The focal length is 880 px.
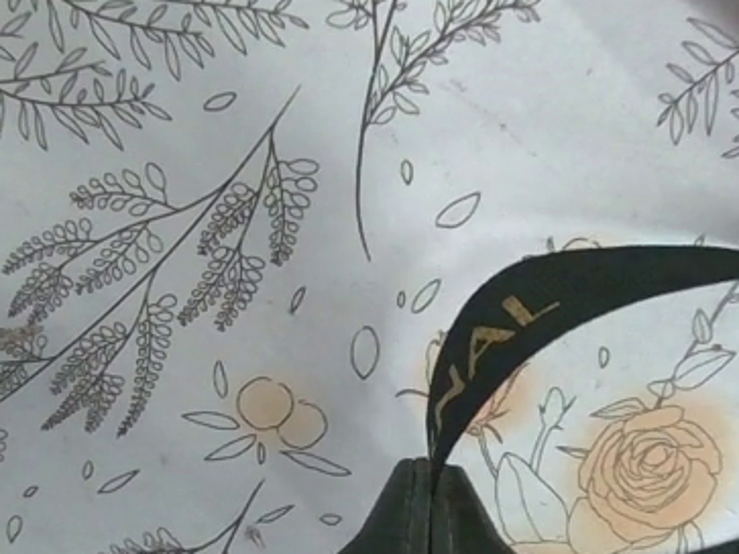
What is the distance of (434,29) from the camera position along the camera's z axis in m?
0.150

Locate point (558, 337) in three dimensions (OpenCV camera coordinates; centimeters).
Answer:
(3.5, 1.1, 15.8)

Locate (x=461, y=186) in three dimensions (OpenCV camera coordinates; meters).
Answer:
(0.016, -0.016, 0.154)

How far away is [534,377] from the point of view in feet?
0.523

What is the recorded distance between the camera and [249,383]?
16.4 cm

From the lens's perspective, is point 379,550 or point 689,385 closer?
point 379,550

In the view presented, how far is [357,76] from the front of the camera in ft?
0.501

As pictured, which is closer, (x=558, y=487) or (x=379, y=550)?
(x=379, y=550)

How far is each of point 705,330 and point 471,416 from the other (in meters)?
0.046

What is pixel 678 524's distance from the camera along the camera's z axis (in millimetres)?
162

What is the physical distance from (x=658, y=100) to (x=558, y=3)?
0.023 meters

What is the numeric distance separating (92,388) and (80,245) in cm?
2.7

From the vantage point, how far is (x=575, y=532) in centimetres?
16.4

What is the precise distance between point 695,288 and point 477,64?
5.5cm

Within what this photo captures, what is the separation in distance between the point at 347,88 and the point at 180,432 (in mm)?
70

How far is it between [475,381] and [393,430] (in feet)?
0.060

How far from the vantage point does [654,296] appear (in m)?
0.155

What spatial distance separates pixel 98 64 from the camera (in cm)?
15.6

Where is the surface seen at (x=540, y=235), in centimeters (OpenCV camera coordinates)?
(3.1, -0.7, 15.5)

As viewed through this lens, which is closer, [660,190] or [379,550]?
[379,550]

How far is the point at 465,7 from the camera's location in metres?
0.149
